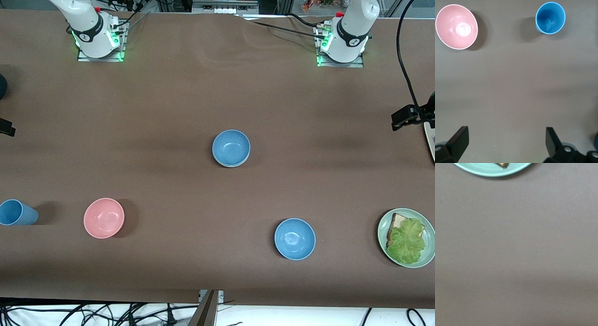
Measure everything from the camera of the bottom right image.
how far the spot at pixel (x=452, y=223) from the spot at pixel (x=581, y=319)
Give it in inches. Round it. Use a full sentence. The direct distance between the spot at pixel (x=452, y=223) and the spot at pixel (x=581, y=319) works out to 10in.
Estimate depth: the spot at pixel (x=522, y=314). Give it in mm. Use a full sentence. The z-distance from the camera to the spot at pixel (x=522, y=314) is 559mm.
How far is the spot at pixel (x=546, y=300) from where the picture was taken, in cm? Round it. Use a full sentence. The depth of the spot at pixel (x=546, y=300) is 55cm.
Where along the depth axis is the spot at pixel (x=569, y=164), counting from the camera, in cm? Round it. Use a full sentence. Looking through the camera, the spot at pixel (x=569, y=164) is about 52cm away.
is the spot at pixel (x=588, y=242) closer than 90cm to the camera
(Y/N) Y
